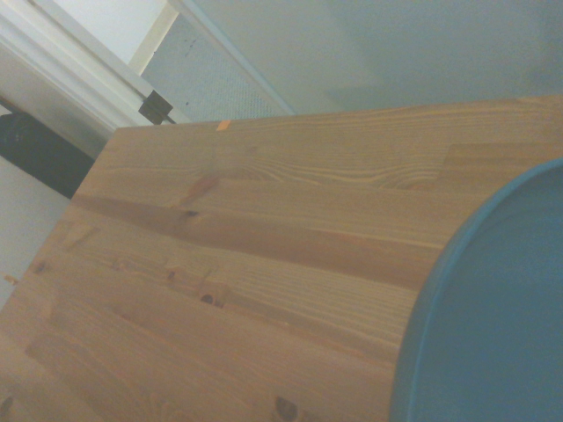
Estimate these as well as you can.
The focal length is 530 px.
Out of the surface at (184, 166) and the surface at (381, 35), the one further from the camera is the surface at (381, 35).
The surface at (10, 280) has a depth from the camera of 2.2 metres.
Compared with the surface at (342, 92), the surface at (142, 46) is farther from the lens by 2.3 metres.
From the look of it, the surface at (15, 110) is 2.3 metres from the camera.
